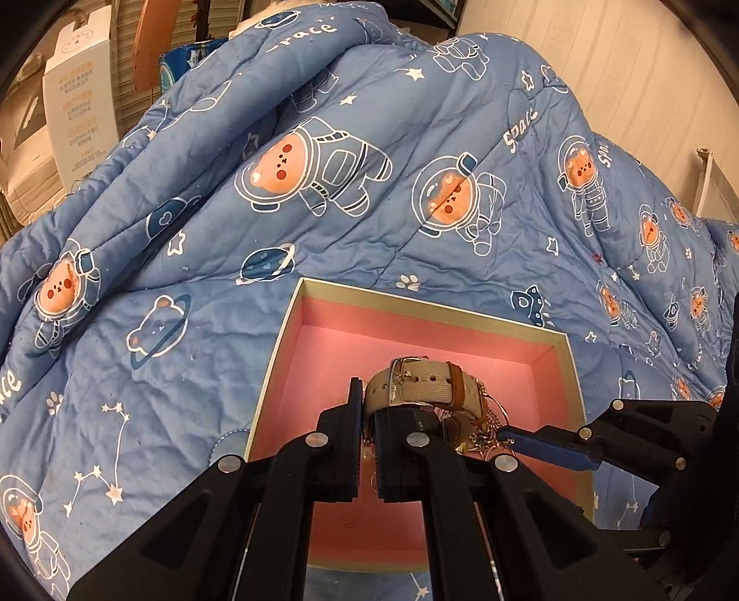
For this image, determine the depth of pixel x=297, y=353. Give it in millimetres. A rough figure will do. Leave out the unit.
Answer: 187
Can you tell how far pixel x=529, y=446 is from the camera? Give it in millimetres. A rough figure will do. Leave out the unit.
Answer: 116
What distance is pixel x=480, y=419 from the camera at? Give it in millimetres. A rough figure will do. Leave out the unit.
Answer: 99
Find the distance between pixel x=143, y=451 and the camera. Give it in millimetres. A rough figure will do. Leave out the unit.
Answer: 115
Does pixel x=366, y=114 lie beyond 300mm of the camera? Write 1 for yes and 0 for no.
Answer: 0
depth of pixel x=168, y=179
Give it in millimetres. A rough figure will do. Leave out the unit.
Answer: 149
